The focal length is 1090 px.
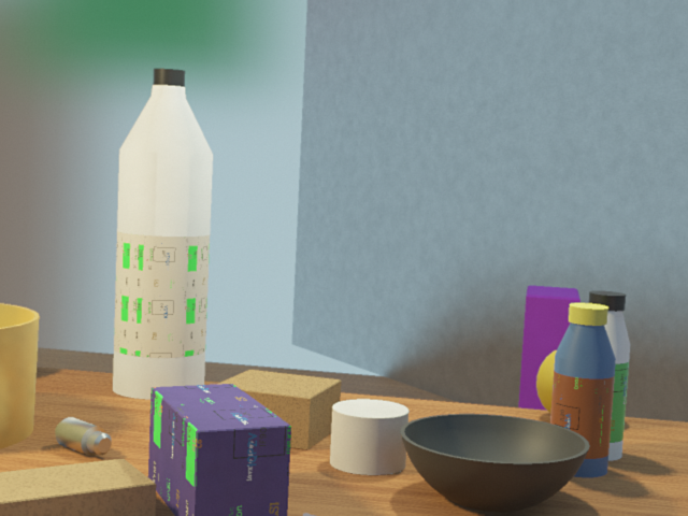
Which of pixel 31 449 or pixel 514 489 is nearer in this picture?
pixel 514 489

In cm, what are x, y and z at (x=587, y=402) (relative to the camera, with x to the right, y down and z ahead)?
(18.8, 11.2, 83.8)

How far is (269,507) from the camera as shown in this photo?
692mm

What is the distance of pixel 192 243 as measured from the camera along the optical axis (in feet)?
3.400

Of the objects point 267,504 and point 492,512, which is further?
point 492,512

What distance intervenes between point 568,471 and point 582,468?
0.115m

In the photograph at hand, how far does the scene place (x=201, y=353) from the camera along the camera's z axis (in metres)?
1.064

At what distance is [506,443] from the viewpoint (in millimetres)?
834

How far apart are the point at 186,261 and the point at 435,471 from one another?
0.389 meters

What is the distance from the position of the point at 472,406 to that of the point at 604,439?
0.763ft

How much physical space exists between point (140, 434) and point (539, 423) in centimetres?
32.9

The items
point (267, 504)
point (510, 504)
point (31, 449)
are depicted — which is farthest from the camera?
point (31, 449)

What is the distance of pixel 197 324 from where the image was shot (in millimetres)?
1052

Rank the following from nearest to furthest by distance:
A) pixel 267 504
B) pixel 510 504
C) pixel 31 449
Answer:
pixel 267 504, pixel 510 504, pixel 31 449

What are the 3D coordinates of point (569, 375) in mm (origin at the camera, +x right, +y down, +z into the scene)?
(175, 91, 842)

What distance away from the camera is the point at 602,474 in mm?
850

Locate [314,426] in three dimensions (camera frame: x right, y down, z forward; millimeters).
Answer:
(-24, 138, 897)

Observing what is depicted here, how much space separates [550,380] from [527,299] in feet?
3.901

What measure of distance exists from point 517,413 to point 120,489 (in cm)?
46.9

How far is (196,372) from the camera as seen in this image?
1.058m

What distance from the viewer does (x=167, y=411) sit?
0.738 metres

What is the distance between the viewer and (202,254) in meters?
1.050
